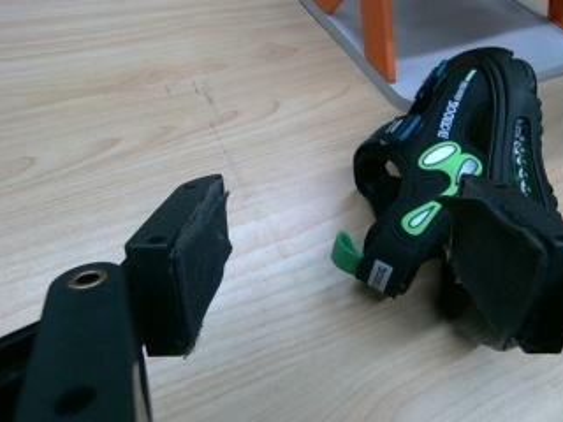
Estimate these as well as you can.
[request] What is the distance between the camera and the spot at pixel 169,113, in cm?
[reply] 28.3
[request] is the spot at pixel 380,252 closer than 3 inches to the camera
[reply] No
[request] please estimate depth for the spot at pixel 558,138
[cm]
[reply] 29.7
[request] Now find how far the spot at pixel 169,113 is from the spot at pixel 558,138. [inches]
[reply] 12.2
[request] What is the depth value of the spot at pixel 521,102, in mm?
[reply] 183
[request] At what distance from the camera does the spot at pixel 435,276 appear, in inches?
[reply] 8.6
